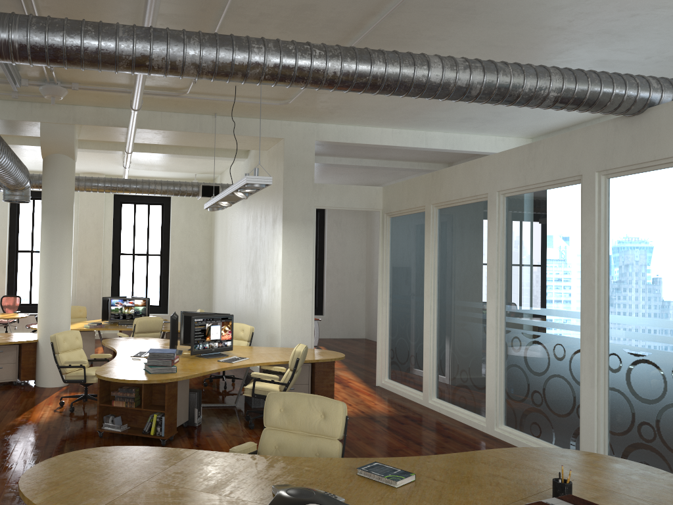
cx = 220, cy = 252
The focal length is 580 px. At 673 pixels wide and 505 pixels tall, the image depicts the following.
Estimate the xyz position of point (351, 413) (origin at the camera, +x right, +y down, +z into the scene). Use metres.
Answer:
(1.79, 2.20, 7.94)

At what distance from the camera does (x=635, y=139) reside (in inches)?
205

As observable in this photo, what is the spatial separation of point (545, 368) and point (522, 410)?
0.64 m

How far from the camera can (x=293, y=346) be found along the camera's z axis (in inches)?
381

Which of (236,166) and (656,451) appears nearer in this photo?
(656,451)

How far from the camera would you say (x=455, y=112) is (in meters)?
9.01

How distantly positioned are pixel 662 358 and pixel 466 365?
2823 millimetres

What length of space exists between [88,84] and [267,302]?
482 centimetres

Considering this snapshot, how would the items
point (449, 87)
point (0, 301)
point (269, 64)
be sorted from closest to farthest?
1. point (269, 64)
2. point (449, 87)
3. point (0, 301)

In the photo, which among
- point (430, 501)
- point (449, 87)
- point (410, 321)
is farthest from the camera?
point (410, 321)

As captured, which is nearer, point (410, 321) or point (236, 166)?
point (410, 321)

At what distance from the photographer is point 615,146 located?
5.41 metres

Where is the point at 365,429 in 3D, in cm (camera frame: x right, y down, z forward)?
(179, 217, 715)

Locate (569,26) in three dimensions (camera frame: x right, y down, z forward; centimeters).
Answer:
(351, -227, 585)

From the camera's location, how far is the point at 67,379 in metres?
7.73

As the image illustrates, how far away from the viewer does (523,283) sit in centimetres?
667

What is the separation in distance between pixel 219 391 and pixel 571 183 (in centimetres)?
564

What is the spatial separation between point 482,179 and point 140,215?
702 inches

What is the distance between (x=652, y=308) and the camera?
5.08 meters

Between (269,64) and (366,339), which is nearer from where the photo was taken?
(269,64)

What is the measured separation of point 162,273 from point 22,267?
775 centimetres

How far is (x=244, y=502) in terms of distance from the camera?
9.70 feet

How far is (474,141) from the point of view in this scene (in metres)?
10.4
